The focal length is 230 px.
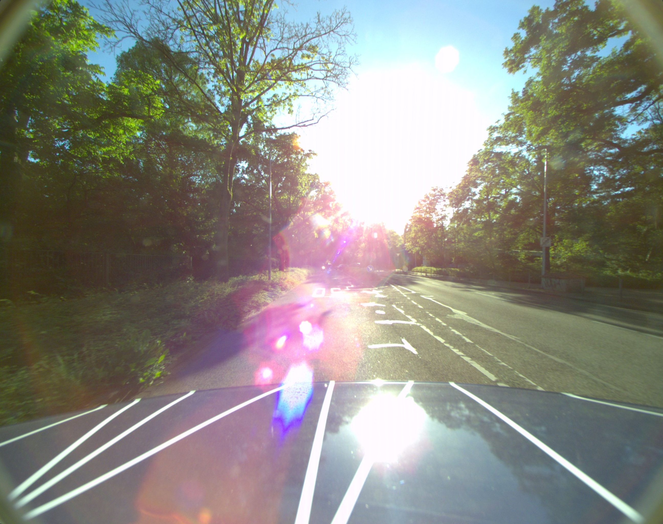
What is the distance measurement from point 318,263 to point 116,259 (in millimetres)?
68935

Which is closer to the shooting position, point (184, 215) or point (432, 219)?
point (184, 215)

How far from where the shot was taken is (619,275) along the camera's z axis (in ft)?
44.9

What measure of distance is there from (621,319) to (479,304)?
387 cm

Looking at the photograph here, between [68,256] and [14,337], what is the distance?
572 cm

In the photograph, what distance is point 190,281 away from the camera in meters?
13.1

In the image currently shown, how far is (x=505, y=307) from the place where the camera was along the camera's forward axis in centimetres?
895

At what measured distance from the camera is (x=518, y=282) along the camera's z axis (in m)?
18.8

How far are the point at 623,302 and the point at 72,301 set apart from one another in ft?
69.3

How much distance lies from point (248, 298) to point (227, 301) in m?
0.99

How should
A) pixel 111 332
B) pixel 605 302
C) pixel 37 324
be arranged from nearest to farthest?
pixel 37 324 → pixel 111 332 → pixel 605 302

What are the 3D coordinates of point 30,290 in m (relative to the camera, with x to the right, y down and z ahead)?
(-7.95, 0.66, 6.12)

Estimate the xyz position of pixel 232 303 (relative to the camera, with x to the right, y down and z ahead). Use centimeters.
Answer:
(-300, 115, 694)

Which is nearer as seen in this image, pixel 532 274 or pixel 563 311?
pixel 563 311

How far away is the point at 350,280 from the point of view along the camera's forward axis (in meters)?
22.6

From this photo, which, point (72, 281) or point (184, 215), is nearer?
point (72, 281)

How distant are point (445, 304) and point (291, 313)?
6.18m

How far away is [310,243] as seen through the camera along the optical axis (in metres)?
42.2

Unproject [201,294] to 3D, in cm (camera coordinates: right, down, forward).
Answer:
(-399, 90, 709)

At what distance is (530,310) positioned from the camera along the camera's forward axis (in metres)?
8.64

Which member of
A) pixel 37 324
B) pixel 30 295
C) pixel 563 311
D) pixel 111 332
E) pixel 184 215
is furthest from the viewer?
pixel 184 215

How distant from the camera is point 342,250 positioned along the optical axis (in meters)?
78.7

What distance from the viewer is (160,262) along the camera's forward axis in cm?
1096
